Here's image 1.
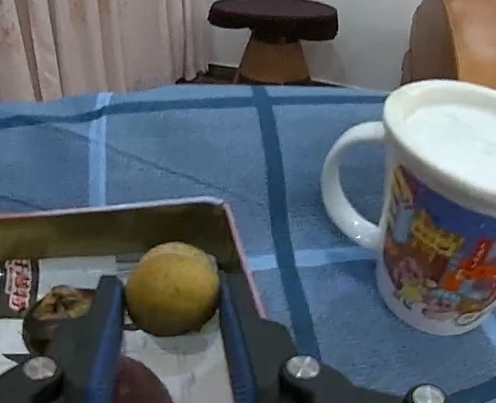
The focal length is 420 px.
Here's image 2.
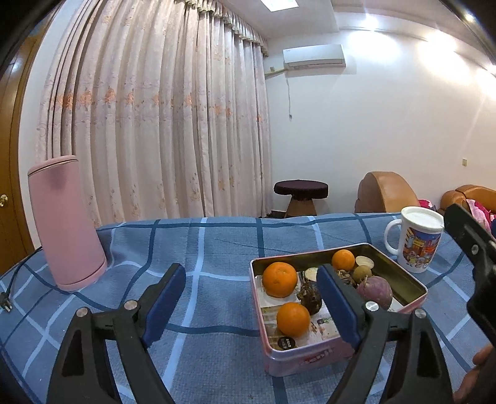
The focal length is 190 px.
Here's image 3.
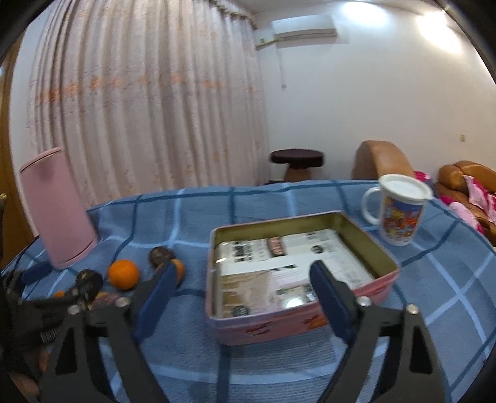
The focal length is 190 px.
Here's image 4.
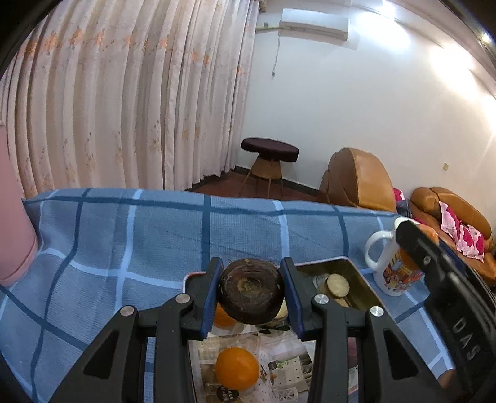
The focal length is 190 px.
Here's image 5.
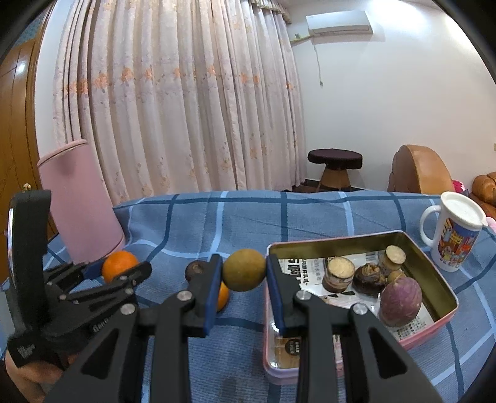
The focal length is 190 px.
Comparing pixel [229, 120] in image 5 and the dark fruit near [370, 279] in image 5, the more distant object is pixel [229, 120] in image 5.
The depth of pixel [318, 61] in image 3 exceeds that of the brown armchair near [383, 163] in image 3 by 0.722m.
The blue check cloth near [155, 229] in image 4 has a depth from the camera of 0.227m.
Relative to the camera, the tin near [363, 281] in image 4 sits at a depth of 0.189m.
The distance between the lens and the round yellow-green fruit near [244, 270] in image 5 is 0.107m.
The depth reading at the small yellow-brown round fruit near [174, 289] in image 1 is 0.111m.
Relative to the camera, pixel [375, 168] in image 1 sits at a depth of 0.251m.
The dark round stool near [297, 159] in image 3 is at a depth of 1.876m.
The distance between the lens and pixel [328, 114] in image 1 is 0.265m.
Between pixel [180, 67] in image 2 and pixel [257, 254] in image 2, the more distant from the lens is pixel [180, 67] in image 2.
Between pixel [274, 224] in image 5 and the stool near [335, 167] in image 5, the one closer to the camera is pixel [274, 224] in image 5.
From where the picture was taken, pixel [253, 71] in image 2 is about 1.910m away.
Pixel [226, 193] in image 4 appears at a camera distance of 2.022m.
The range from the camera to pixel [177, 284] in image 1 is 0.111m.
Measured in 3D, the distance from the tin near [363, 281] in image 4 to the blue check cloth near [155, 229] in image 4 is 0.268m.
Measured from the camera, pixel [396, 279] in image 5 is 0.133m away.
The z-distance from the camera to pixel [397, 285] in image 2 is 0.195m.
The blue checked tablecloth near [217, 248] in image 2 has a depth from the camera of 0.324m.
